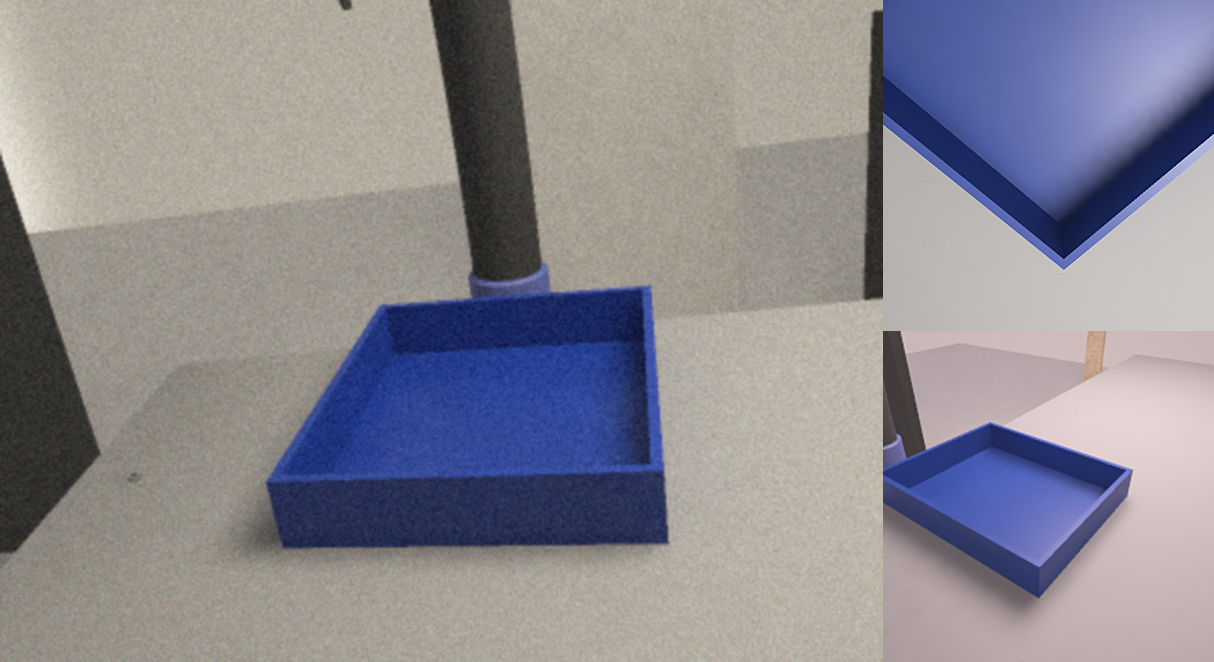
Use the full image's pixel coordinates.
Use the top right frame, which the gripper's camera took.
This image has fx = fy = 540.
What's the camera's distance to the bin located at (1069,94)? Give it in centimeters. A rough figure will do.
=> The depth is 43 centimeters.
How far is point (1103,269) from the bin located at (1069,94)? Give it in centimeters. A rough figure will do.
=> The distance is about 18 centimeters.
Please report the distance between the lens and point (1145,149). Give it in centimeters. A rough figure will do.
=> The camera is 45 centimeters from point (1145,149).
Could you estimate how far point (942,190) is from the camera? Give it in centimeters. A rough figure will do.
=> I'd estimate 48 centimeters.
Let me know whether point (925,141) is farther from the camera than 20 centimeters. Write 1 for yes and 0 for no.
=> 1
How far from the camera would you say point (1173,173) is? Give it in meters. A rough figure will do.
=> Depth: 0.41 meters.
